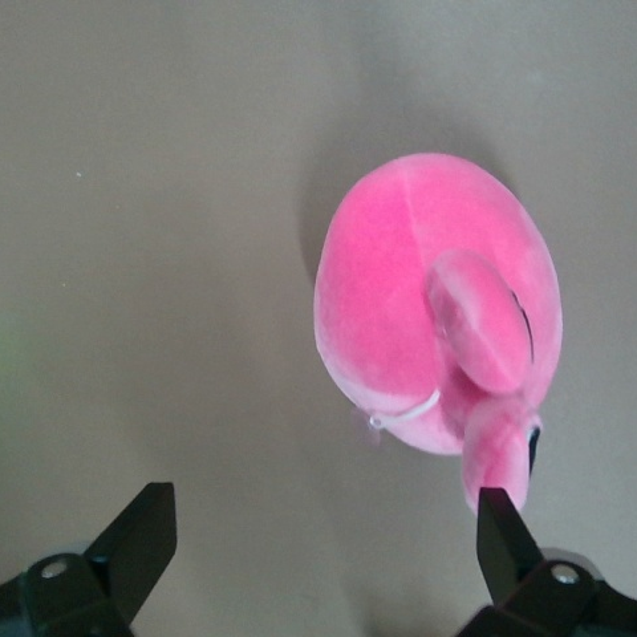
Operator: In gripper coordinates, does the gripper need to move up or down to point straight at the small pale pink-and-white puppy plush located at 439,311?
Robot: Up
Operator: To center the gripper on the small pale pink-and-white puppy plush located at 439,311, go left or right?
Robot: Right
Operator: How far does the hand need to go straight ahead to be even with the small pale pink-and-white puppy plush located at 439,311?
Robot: 6.5 centimeters
